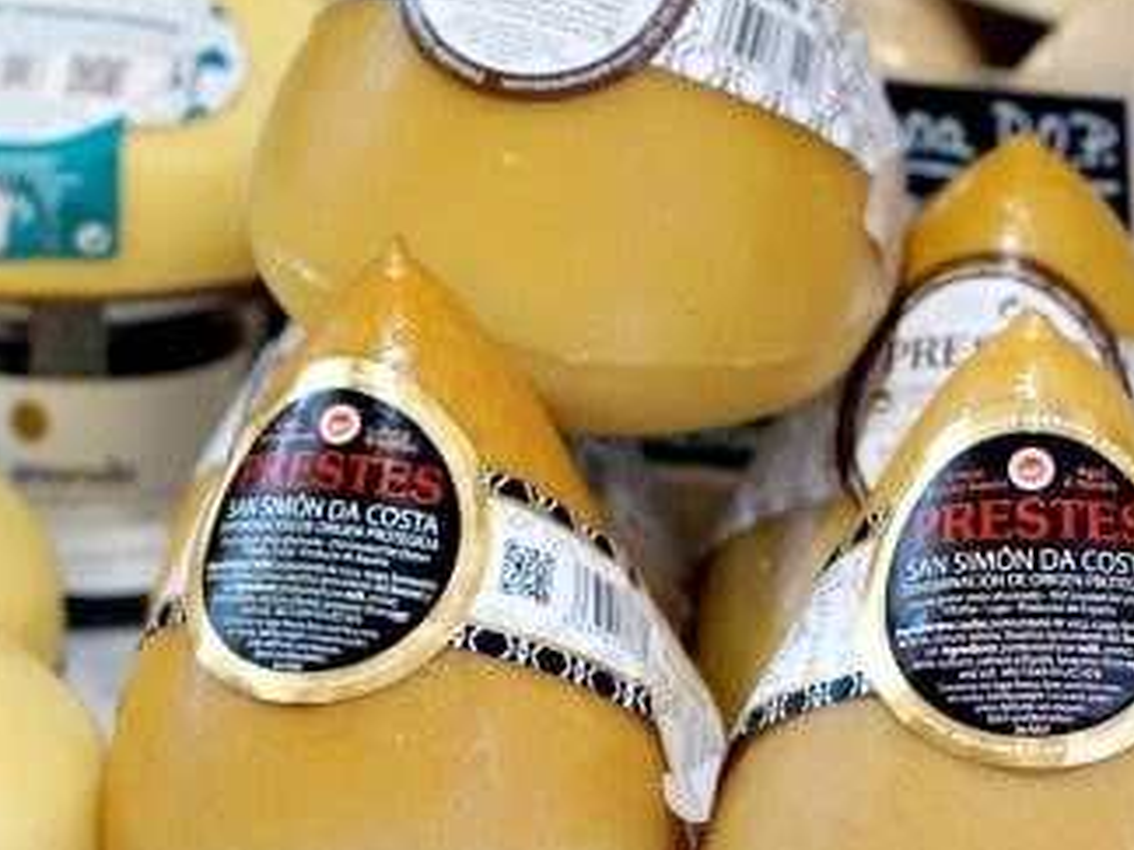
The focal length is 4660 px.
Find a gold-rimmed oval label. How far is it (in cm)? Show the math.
Pixel: (1030, 603)
Opposite edges: (939, 449), (1128, 746)
Apparent span = sqrt((1128 - 939)**2 + (746 - 449)**2) = 352 px
Actual span ~ 6.6 cm
Distance = focal length * actual span / apparent span = 4660 * 6.6 / 352 = 87.4 cm
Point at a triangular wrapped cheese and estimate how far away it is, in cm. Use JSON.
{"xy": [400, 701], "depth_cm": 88.8}
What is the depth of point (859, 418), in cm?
100.7
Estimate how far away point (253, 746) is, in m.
0.89
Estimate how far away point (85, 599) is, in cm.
112.3
